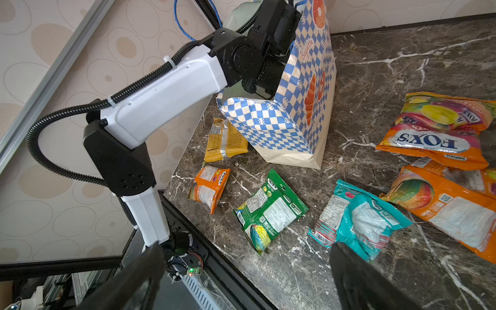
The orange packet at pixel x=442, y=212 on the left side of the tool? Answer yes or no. No
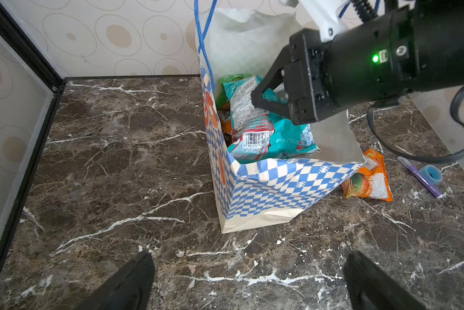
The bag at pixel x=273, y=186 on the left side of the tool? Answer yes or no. No
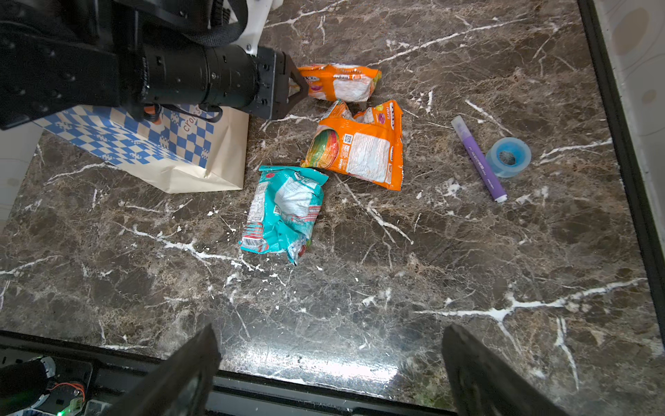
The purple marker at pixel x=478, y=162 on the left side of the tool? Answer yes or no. No
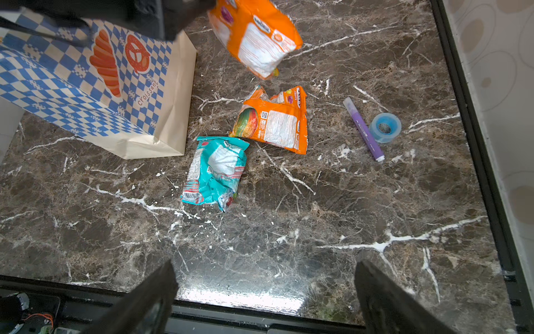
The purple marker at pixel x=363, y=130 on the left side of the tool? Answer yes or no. No
